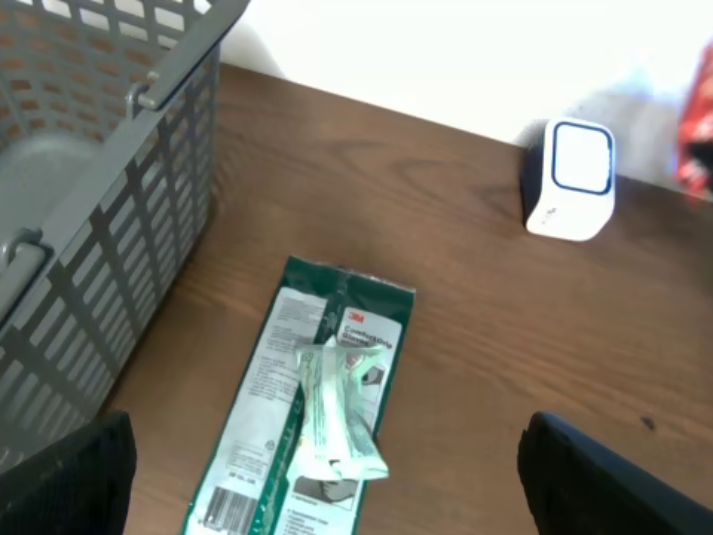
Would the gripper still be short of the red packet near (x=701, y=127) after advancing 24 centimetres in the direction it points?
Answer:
yes
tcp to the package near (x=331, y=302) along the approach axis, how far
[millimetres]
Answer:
361
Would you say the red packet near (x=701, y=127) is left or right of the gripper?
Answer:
right
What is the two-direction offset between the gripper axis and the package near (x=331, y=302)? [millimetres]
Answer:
right: 8 and down: 179
